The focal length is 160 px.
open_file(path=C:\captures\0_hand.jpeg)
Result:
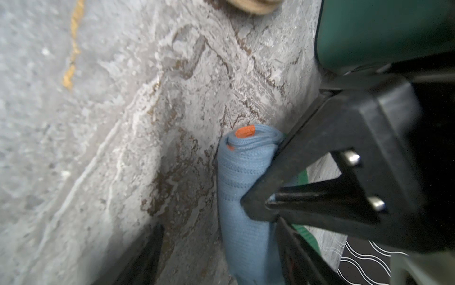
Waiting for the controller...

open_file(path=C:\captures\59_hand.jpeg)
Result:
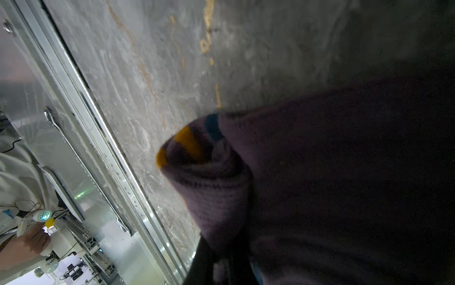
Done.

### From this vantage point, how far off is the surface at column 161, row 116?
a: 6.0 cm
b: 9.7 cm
b

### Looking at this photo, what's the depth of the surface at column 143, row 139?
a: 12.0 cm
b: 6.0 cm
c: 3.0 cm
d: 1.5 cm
a

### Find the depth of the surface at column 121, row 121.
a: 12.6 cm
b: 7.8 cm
a

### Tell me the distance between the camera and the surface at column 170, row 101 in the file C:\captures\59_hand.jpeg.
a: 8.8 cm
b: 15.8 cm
a

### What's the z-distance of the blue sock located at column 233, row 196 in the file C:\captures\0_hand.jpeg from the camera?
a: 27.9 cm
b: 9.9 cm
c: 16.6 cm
b

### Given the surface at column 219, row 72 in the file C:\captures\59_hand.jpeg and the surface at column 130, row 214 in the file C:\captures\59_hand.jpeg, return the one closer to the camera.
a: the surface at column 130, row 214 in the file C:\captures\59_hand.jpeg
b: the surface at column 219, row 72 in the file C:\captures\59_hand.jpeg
b

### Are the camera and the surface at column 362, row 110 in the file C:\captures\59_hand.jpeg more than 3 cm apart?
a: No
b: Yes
b

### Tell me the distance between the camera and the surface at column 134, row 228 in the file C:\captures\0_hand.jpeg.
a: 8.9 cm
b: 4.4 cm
a

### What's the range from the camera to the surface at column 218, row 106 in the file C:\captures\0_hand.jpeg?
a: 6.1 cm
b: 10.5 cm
b

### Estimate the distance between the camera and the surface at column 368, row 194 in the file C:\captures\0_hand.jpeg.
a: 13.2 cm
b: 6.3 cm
b

